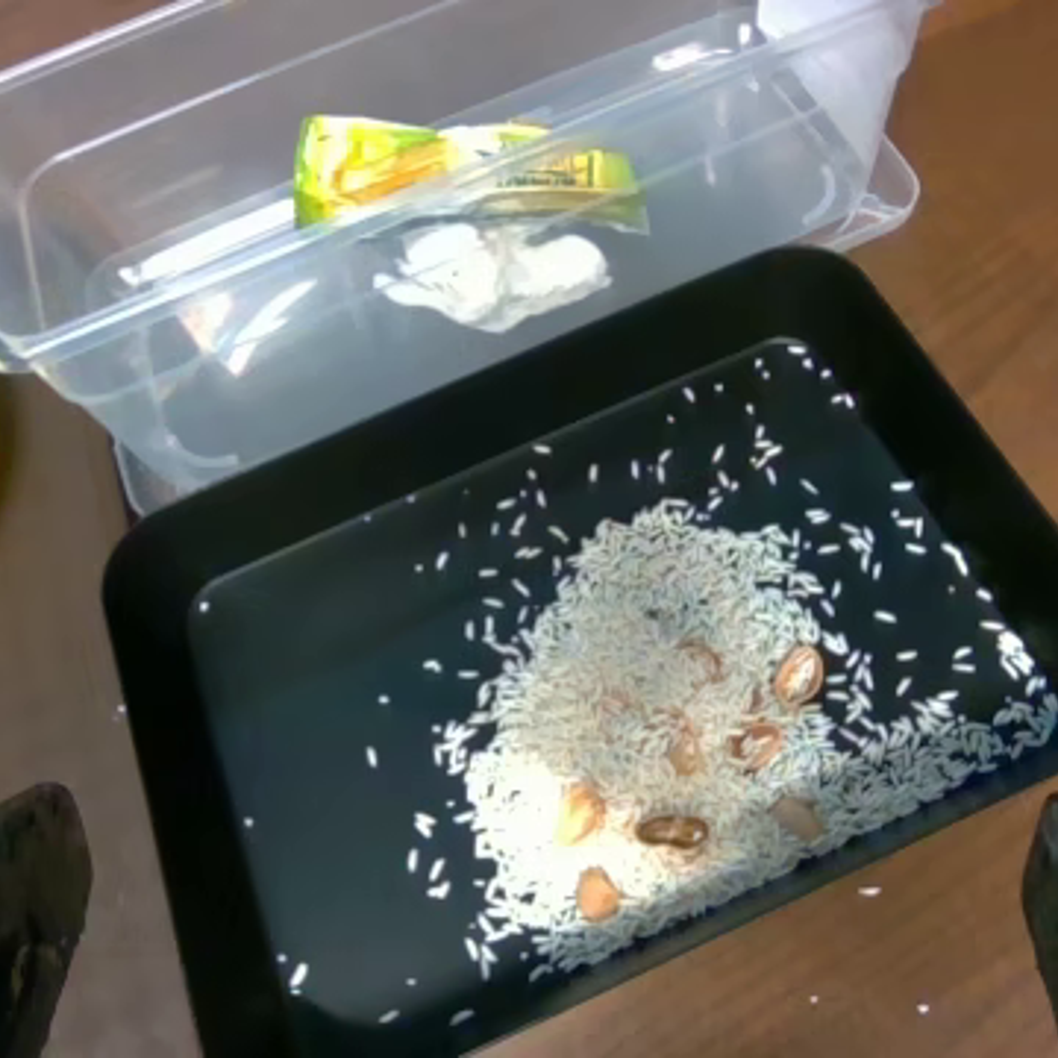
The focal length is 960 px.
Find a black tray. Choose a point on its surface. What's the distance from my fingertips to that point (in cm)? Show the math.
Where the fingertips would meet: at (541, 874), depth: about 9.5 cm
Black tray: at (280, 615), depth: about 32.7 cm
Ahead = object depth - fingertip depth = 32.7 - 9.5 = 23.2 cm
Right of the fingertips: about -9.0 cm
Down from the fingertips: about -0.3 cm
Distance = sqrt(ahead^2 + right^2 + down^2) = sqrt(23.2^2 + (-9.0)^2 + (-0.3)^2) = 24.9 cm
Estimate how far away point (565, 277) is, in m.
0.344
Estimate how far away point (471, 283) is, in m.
0.330
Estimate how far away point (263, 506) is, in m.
0.324
